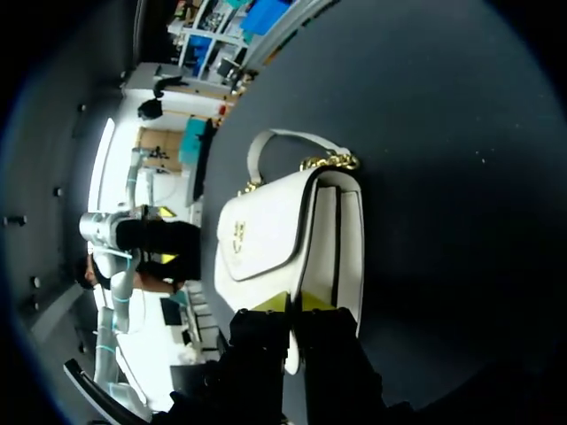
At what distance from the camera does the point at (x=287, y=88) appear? It's 23.4 centimeters away.
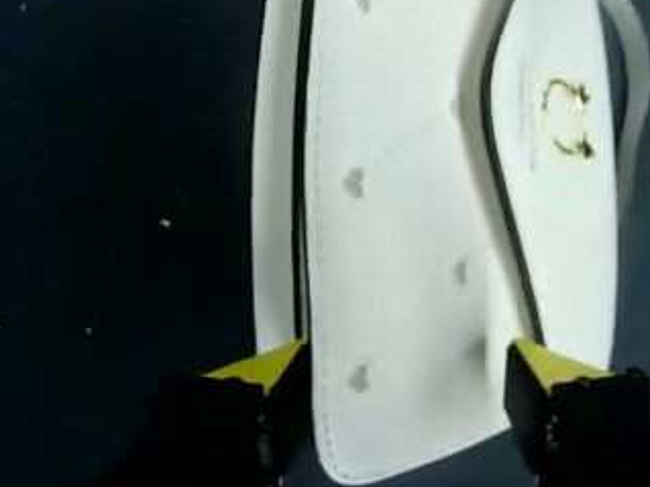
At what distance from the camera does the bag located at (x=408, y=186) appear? It's 10.2 centimeters away.
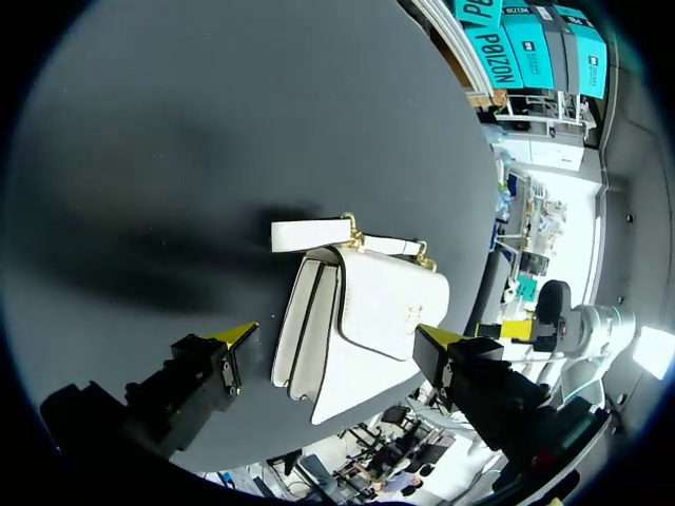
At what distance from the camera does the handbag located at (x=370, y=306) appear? It's 16.1 centimeters away.
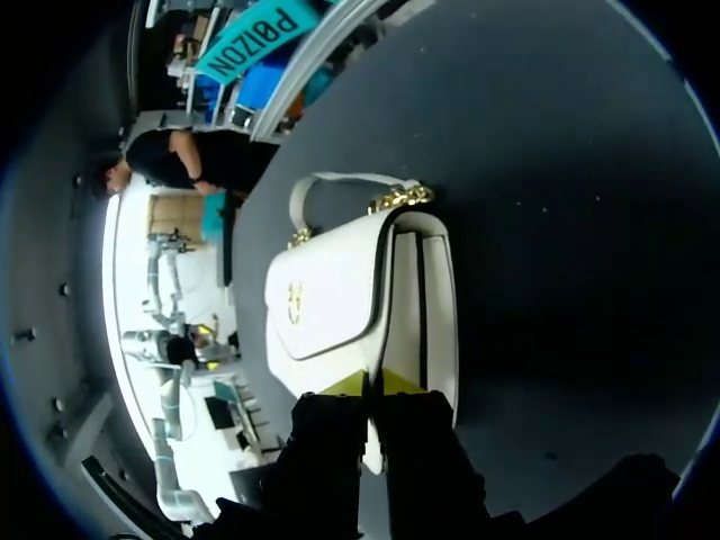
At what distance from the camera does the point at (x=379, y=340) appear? It's 10.5 centimeters away.
